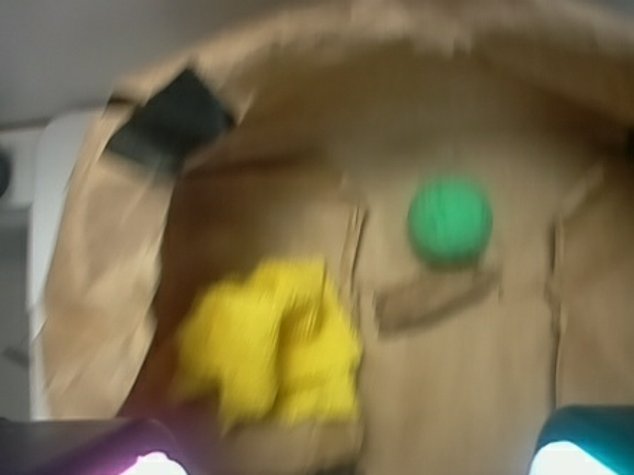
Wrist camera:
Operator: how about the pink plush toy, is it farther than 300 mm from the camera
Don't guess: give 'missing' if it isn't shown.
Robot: missing
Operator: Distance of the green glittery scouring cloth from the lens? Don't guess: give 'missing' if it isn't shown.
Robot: missing
